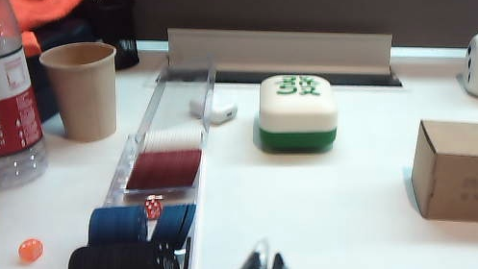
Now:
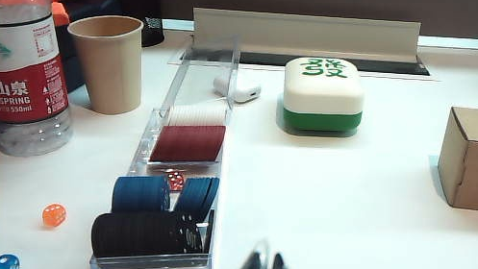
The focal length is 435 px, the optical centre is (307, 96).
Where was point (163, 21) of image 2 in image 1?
[138, 43]
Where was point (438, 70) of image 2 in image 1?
[410, 81]
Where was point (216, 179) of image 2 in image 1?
[193, 205]
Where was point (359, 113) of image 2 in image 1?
[333, 130]
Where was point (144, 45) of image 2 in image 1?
[119, 68]
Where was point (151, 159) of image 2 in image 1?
[128, 188]
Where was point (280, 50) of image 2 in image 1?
[255, 67]
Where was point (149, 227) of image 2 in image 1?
[126, 258]
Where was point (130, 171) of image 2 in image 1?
[106, 201]
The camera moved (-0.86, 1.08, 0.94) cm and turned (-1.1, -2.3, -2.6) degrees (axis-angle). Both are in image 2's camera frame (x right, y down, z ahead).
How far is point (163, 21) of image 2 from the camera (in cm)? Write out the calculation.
Same point in image 1: (138, 43)
Lens distortion: small
Corrected for the turn = (138, 43) rotated by (1.1, 2.3, 2.6) degrees = (160, 28)
Disparity in y = 28 − 21 = 7 px, too small to triangulate
Estimated depth ≈ 74.3 cm
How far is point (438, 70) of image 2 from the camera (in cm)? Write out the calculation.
Same point in image 1: (410, 81)
Lens distortion: small
Corrected for the turn = (410, 81) rotated by (1.1, 2.3, 2.6) degrees = (429, 78)
Disparity in x = 429 − 438 = -9 px, too small to triangulate
Estimated depth ≈ 66.6 cm
